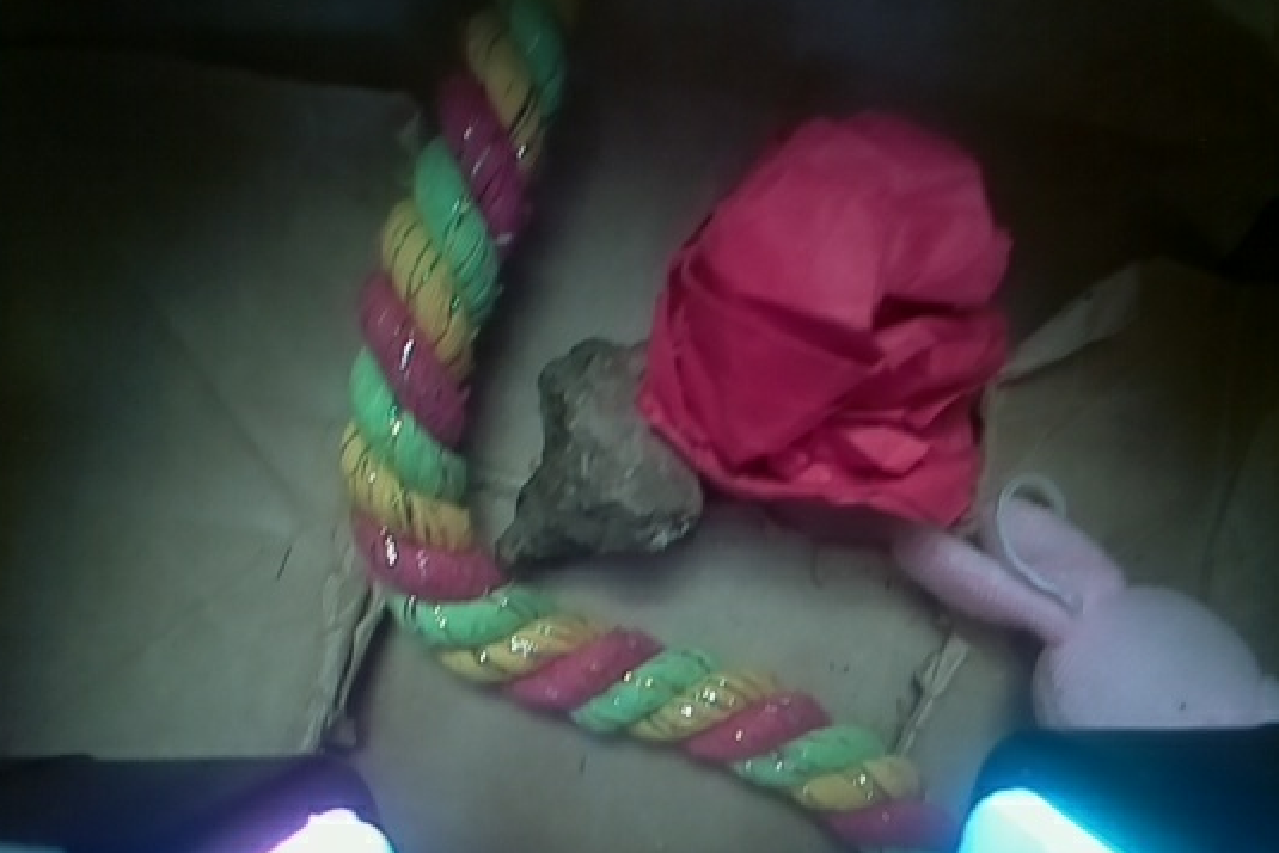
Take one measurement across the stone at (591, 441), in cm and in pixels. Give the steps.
Real span ≈ 3.2 cm
Edges: (581, 345), (603, 552)
Apparent span = sqrt((603 - 581)^2 + (552 - 345)^2) = 208 px
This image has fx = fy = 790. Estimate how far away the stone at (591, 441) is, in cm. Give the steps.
Distance from the camera = focal length * real span / apparent span = 790 * 3.2 / 208 = 12.2 cm
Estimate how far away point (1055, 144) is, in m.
0.134
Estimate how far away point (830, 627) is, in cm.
14.6
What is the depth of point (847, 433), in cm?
10.6
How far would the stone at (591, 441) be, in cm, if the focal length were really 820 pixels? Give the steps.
Distance from the camera = focal length * real span / apparent span = 820 * 3.2 / 208 = 12.6 cm
